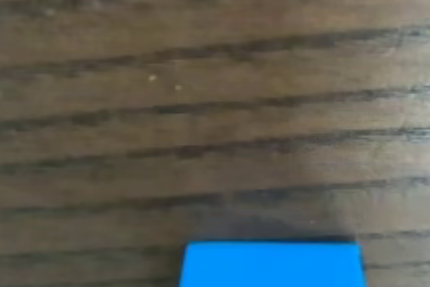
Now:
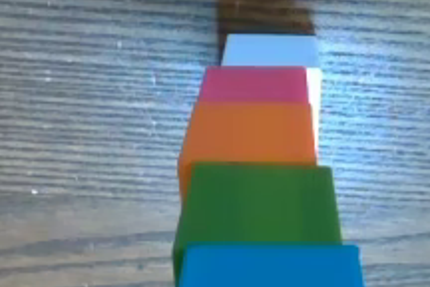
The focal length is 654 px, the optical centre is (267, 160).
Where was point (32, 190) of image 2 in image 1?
out of view
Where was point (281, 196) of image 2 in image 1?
moved
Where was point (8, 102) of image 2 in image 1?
out of view
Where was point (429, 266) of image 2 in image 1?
out of view
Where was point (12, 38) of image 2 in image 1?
out of view
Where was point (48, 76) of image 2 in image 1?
out of view
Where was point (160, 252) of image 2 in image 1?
out of view
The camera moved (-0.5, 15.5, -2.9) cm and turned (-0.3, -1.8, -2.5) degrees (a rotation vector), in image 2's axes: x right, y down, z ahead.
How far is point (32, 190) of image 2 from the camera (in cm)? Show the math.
Same point in image 1: out of view, so can't triangulate
Depth by eye ≈ 21.5 cm
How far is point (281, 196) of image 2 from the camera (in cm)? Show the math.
Same point in image 1: it moved, so can't triangulate
Depth by eye ≈ 11.0 cm
